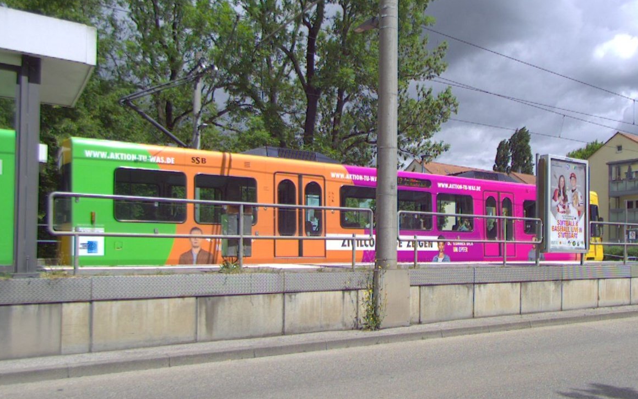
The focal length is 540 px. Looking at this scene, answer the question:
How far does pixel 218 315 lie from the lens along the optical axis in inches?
276

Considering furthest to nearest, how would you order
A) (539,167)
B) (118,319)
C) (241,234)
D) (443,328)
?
1. (539,167)
2. (443,328)
3. (241,234)
4. (118,319)

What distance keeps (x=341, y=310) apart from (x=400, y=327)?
891 millimetres

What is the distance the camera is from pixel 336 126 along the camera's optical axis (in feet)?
86.9

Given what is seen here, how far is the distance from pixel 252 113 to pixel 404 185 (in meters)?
7.81

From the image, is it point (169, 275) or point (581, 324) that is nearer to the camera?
point (169, 275)

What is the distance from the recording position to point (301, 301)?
7.54 meters

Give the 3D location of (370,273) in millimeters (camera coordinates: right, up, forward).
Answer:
(789, -1075, 8172)

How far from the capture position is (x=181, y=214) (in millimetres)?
12579

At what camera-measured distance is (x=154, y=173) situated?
47.7 ft

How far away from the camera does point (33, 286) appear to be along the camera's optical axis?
238 inches

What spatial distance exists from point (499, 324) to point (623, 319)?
2.71 m

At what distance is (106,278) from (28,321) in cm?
87

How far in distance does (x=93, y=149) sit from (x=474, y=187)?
10.9 meters

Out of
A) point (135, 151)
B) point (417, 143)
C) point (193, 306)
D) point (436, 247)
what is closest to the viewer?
point (193, 306)

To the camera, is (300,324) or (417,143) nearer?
(300,324)

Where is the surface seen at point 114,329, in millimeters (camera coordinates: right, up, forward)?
(-2355, -1447, 6389)

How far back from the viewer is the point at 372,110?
8.33 metres

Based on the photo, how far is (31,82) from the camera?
6239 millimetres

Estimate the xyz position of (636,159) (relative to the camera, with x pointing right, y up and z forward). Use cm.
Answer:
(2913, 358, 4803)

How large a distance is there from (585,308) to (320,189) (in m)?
7.00

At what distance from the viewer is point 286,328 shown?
292 inches

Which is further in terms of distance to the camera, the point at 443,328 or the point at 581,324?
the point at 581,324
